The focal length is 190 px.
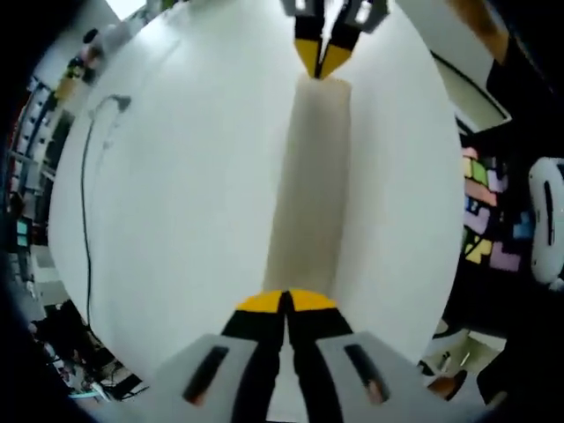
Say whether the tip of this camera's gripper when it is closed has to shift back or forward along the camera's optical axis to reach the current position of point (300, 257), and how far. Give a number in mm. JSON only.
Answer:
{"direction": "forward", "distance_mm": 36}

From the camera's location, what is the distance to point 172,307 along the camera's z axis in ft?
0.54

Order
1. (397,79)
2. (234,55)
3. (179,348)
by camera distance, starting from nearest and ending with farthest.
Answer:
(179,348) < (397,79) < (234,55)

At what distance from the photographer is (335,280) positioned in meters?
0.16

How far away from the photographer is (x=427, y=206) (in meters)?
0.16

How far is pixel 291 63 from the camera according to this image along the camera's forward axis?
0.651 feet

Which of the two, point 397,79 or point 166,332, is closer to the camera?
point 166,332

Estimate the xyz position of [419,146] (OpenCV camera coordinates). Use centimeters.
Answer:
(16.1, -7.5, 17.2)

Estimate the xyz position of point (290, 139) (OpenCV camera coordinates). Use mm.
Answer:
(3, -70, 178)

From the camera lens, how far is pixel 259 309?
0.08 meters

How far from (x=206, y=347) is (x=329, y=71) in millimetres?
201

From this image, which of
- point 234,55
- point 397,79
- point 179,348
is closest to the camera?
point 179,348

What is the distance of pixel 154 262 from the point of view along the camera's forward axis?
17.4 centimetres

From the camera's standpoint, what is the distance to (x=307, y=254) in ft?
0.52

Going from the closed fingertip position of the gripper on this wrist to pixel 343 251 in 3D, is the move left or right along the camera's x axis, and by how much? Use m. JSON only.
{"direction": "right", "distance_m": 0.055}

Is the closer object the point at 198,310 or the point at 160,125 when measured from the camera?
the point at 198,310

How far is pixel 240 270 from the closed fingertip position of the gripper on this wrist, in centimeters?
6.1

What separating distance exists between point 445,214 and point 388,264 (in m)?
0.10

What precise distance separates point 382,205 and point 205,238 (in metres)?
0.18

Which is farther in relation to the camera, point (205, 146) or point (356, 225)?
point (205, 146)

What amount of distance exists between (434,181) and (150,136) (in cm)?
38.3

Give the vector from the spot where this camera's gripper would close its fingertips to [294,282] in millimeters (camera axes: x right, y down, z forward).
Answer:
(9, 15, 32)

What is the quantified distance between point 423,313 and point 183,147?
1.151ft

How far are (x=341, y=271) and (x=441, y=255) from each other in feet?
0.43

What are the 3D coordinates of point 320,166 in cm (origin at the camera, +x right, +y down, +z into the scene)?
(3.1, -4.0, 16.9)

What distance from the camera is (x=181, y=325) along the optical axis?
0.530 ft

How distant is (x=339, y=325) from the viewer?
0.216 feet
